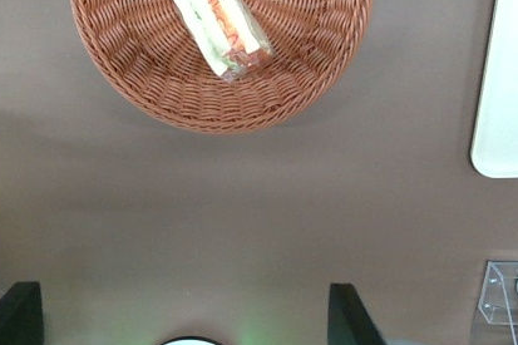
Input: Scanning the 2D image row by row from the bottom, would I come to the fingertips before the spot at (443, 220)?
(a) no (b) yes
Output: (b)
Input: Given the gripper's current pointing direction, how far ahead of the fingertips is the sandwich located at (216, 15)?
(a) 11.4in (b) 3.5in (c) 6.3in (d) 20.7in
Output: (a)
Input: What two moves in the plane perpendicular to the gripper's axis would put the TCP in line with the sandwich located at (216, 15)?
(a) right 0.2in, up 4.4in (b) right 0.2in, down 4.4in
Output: (a)
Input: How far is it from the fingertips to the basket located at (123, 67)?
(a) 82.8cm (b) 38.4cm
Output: (b)
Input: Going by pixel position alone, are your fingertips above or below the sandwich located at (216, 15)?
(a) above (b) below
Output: (b)
